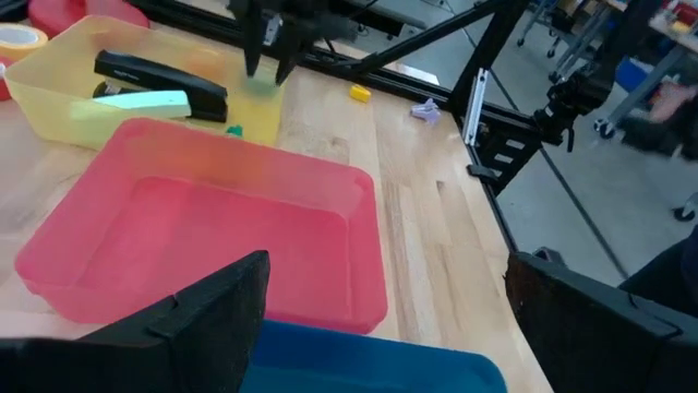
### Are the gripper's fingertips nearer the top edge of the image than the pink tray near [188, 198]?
No.

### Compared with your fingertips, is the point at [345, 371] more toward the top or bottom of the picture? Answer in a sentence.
The point at [345, 371] is nearer the bottom of the picture than the fingertips.

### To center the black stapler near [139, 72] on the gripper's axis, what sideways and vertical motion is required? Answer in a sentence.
I'd say 264 mm left and 56 mm up.

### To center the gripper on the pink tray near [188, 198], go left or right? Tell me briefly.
Left.

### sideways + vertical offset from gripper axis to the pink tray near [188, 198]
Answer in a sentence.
It's 186 mm left and 71 mm down.

